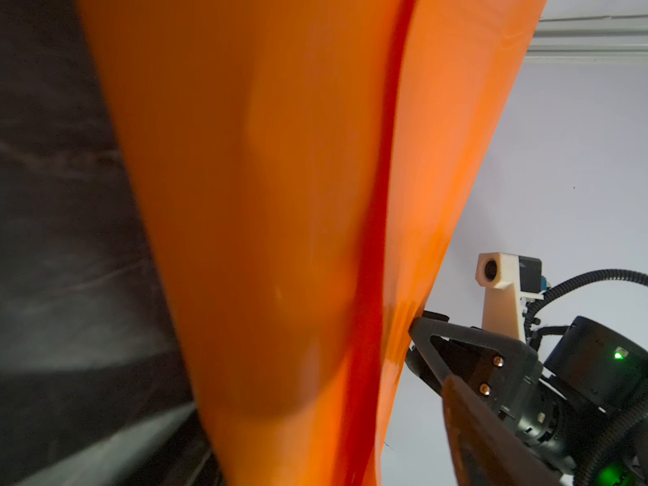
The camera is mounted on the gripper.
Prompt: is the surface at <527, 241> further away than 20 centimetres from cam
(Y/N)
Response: Y.

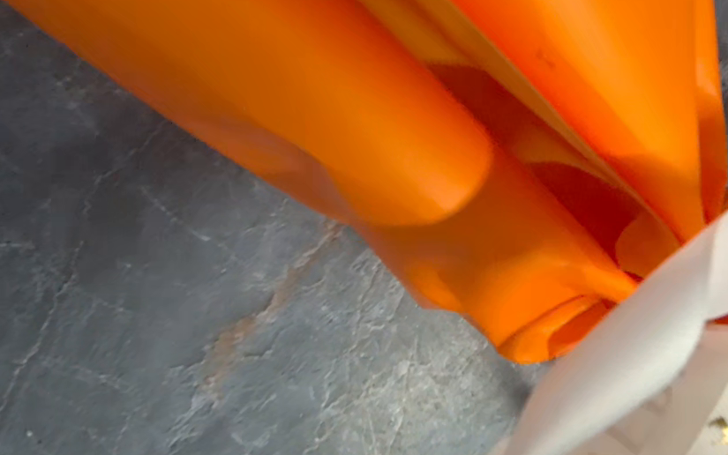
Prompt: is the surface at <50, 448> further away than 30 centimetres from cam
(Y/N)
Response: N.

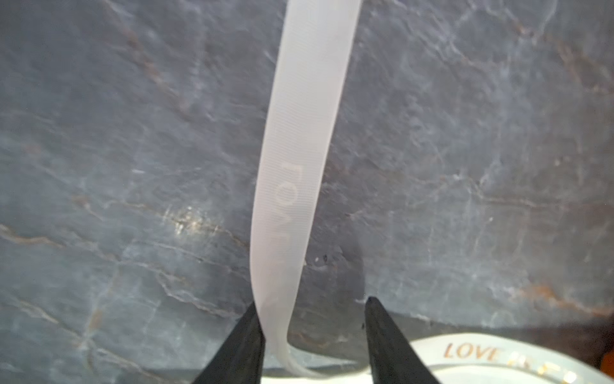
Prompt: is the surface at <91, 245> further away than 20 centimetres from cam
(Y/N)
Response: N.

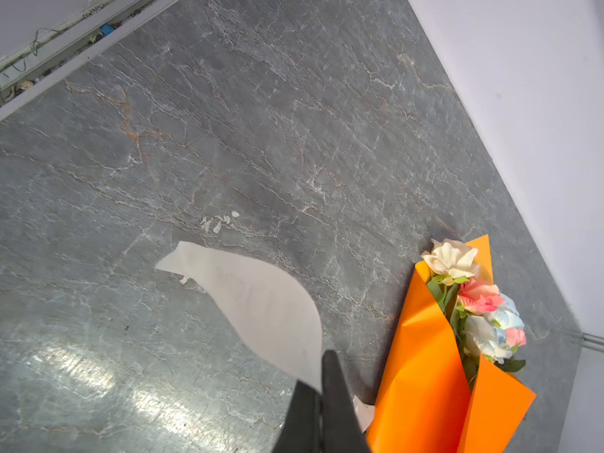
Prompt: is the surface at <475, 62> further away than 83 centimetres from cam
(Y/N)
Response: N.

